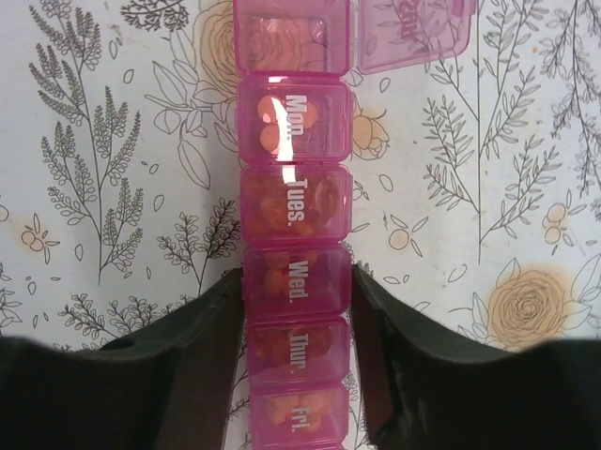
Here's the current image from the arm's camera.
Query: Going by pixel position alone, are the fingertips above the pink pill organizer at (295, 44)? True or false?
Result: false
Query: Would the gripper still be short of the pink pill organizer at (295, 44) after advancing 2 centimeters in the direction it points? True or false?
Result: true
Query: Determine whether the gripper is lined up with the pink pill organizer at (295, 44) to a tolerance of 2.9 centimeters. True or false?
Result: false
